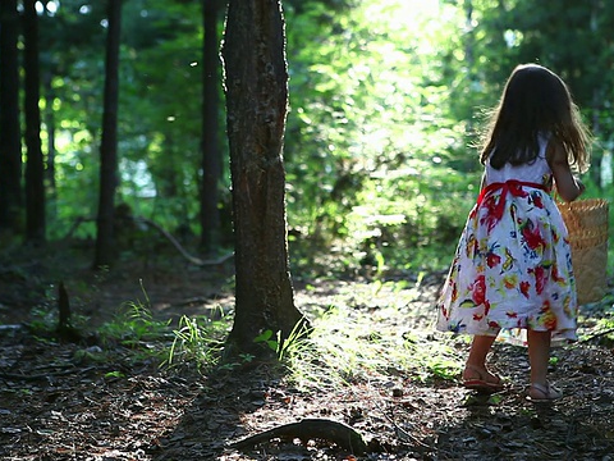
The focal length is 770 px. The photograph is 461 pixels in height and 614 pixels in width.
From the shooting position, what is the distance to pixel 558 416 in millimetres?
4080

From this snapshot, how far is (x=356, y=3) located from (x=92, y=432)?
14.4 meters

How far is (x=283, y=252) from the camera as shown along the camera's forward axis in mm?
5362

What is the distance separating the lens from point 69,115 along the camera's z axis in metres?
30.3

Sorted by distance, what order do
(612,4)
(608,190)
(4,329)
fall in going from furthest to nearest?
(612,4)
(608,190)
(4,329)

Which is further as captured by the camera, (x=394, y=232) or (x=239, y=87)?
(x=394, y=232)

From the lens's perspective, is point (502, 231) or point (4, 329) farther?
point (4, 329)

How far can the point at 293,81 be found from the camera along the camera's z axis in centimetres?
1394

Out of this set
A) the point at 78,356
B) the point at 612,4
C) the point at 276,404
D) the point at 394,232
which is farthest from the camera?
the point at 612,4

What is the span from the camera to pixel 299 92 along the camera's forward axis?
14226mm

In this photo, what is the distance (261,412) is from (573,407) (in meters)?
1.75

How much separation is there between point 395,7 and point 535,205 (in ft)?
37.9

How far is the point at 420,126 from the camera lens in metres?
13.0

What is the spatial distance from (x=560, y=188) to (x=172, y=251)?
10.5 meters

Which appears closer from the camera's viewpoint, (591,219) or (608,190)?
(591,219)

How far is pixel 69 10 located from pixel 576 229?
16480 millimetres

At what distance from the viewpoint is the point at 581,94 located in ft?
84.4

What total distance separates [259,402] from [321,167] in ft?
30.1

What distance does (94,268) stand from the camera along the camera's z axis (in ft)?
39.4

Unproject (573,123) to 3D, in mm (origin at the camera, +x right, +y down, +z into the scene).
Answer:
(1562, -626, 4443)

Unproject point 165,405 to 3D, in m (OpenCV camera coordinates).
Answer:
(-0.82, 1.02, 4.50)

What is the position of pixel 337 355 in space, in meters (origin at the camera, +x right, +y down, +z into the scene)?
(0.21, 0.87, 5.34)

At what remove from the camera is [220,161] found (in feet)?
53.6
